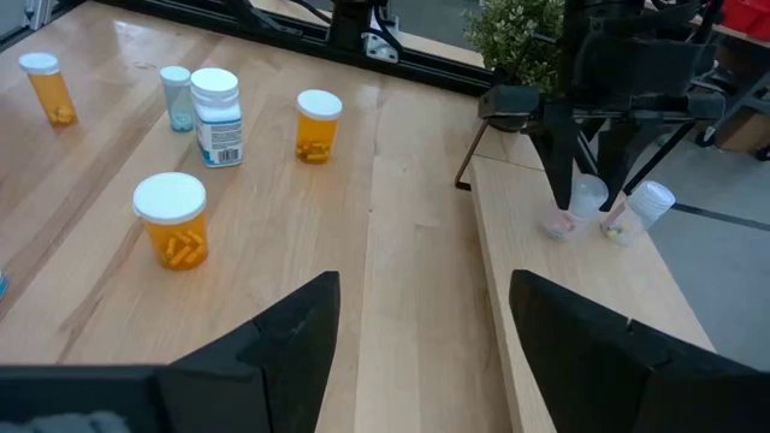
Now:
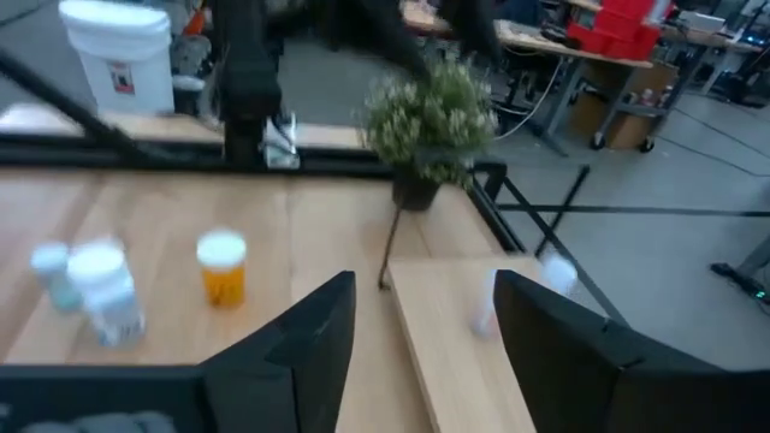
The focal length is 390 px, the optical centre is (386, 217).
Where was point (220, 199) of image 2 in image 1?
[318, 77]
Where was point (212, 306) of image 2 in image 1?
[300, 157]
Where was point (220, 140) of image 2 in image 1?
[326, 23]
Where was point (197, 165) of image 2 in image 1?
[302, 42]
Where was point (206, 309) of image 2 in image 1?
[294, 158]
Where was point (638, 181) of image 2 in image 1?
[744, 189]
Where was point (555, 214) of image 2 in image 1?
hidden
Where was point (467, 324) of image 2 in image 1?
[541, 226]
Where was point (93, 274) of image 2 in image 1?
[210, 91]
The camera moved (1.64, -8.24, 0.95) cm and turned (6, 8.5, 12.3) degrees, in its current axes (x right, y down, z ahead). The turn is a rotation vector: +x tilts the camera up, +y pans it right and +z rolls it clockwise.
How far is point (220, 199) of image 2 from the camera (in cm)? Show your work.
Same point in image 1: (318, 77)
Lens distortion: small
Corrected for the turn = (318, 77) rotated by (-6, -8.5, -12.3) degrees = (235, 140)
Parallax in y = 140 - 199 = -59 px
Pixels from centre = 140 - 217 = -77 px
Depth = (focal length · move down - pixels from centre · move ahead) / parallax = (390 · (-8.24) - (-77) · 0.95) / (-59) = (-3213.6 - (-73.15)) / (-59) = -3140.45 / (-59) = 53.2 cm
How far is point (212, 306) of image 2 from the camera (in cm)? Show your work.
Same point in image 1: (300, 157)
Lens distortion: small
Corrected for the turn = (300, 157) rotated by (-6, -8.5, -12.3) degrees = (231, 223)
Parallax in y = 223 - 306 = -83 px
Pixels from centre = 223 - 217 = 6 px
Depth = (focal length · move down - pixels from centre · move ahead) / parallax = (390 · (-8.24) - 6 · 0.95) / (-83) = (-3213.6 - 5.7) / (-83) = -3219.3 / (-83) = 38.8 cm
